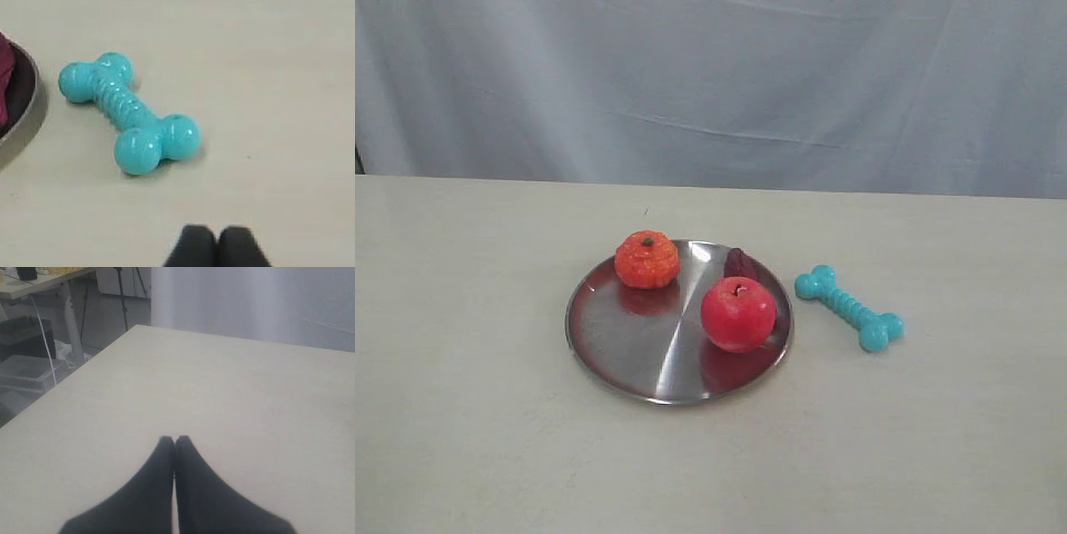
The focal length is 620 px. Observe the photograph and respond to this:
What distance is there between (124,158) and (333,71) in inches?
8.15

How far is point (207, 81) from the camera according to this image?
50.4 centimetres

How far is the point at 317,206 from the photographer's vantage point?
382mm

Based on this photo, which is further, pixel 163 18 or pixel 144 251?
pixel 163 18

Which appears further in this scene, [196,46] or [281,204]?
[196,46]

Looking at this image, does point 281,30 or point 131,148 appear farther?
point 281,30

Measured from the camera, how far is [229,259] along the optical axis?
10.1cm

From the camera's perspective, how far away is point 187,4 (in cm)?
62.4

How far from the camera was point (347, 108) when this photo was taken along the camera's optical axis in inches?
18.34

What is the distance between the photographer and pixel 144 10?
0.616 meters

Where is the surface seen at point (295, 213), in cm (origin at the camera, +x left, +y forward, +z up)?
(-7.2, 37.9, -4.9)

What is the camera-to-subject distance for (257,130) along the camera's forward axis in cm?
44.8

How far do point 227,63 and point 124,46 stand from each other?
98 millimetres

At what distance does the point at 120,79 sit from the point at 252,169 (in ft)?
0.423

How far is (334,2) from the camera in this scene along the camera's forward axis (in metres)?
0.614

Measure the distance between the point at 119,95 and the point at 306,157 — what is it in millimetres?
139

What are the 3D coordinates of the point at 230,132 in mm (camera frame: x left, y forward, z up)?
(-38, 448, 1)

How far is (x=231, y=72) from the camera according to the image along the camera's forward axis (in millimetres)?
513

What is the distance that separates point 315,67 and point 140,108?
16.6 cm

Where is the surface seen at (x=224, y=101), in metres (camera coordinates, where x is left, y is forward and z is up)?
(-0.036, 0.479, 0.024)

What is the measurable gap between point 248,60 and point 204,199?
0.177 m
